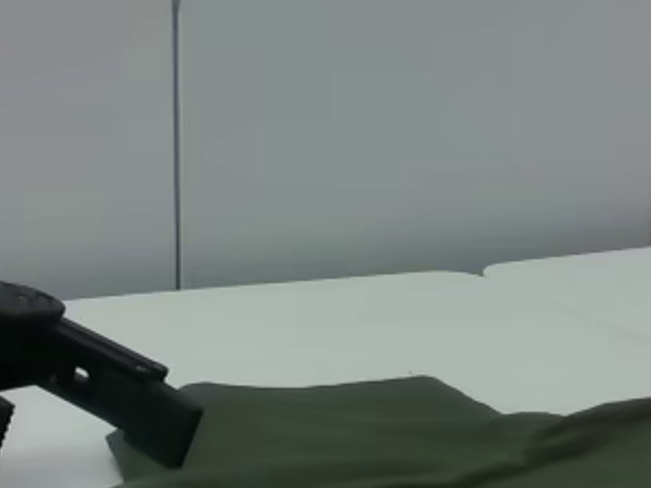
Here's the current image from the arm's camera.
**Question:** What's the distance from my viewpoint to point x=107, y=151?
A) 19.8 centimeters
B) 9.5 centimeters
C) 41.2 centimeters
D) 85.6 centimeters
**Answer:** D

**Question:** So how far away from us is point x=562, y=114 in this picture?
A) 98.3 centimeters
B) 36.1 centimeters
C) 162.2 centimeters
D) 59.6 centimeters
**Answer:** A

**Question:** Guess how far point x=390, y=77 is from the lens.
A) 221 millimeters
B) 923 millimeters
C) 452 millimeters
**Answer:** B

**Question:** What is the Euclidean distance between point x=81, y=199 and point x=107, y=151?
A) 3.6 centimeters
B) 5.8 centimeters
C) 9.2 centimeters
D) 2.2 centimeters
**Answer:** A

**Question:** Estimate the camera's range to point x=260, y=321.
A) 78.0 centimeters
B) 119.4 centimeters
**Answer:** A

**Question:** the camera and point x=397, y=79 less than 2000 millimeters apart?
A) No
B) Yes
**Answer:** B

